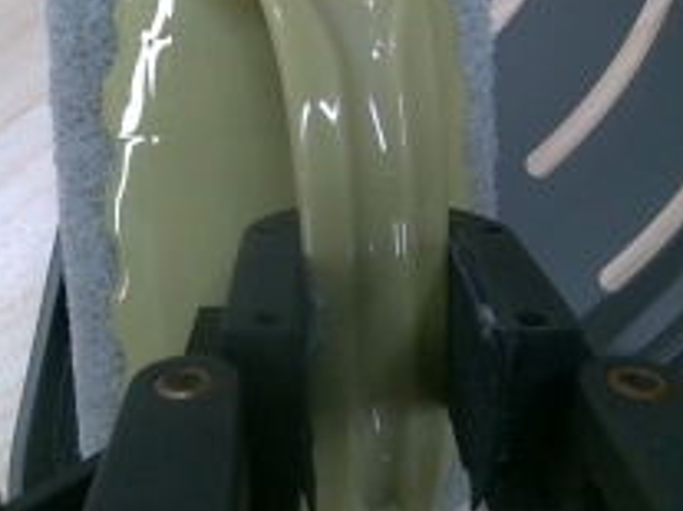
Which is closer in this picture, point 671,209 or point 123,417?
point 123,417

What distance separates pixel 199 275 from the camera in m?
0.102

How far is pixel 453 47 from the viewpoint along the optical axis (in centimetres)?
10.3

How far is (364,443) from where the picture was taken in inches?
3.70

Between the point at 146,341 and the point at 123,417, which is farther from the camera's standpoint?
the point at 146,341

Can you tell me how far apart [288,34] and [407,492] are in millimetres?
62

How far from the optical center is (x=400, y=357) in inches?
3.70

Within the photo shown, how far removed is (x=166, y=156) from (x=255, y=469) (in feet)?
0.147

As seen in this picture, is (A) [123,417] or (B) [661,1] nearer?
(A) [123,417]

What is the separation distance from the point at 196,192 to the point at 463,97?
0.042 m

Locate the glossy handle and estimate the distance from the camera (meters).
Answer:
(331, 126), 0.088 meters

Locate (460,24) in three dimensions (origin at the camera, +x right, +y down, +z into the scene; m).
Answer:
(0.019, -0.037, 0.114)

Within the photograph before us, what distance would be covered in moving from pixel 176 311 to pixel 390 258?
3.2 cm

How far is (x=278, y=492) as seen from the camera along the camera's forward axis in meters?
0.078

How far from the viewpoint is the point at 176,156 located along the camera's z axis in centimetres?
9.8

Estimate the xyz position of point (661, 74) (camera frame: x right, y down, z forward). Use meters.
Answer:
(0.095, -0.054, 0.215)

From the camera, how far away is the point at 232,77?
0.097m

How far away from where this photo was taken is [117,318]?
10.4cm
